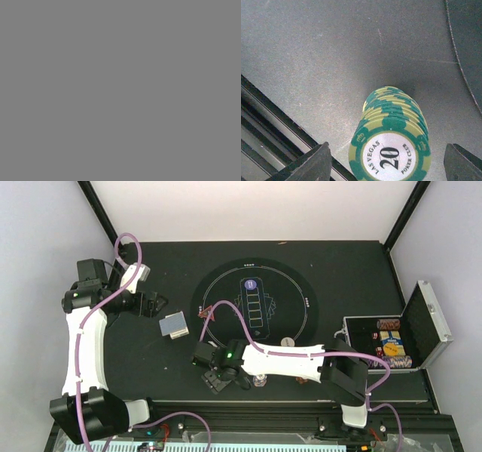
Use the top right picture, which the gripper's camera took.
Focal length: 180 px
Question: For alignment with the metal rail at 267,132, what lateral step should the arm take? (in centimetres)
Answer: Left by 11.0 cm

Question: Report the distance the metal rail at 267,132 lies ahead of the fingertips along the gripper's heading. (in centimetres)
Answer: Approx. 5.5 cm

